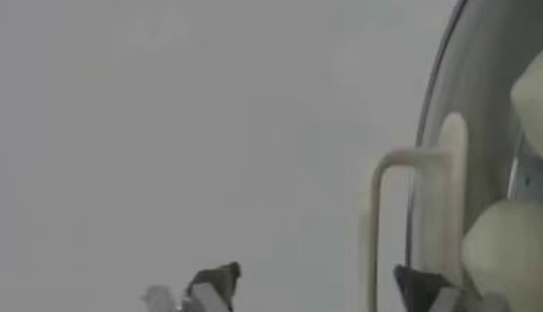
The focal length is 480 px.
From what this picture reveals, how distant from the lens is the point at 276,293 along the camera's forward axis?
524 millimetres

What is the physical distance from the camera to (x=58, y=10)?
22.02 inches

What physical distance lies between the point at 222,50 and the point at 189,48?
0.125 ft

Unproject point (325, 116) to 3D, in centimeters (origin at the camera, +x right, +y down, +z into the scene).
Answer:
(6.3, -4.5, 54.3)

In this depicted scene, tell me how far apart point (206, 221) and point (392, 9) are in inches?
12.41

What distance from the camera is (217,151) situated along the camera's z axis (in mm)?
542

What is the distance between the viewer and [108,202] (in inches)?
21.24

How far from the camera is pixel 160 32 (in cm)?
55.5

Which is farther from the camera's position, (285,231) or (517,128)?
(285,231)

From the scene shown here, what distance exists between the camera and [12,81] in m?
0.554

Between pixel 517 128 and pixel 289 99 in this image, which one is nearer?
pixel 517 128

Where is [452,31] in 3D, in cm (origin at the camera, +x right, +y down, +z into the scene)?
(11.2, -7.7, 28.8)

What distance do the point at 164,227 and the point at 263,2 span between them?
0.277 metres

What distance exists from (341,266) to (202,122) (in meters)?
0.224

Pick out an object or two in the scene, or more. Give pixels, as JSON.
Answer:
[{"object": "cover", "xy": [443, 203]}]

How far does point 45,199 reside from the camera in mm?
541

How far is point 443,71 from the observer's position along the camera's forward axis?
0.308 meters

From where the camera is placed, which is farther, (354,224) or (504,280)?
(354,224)
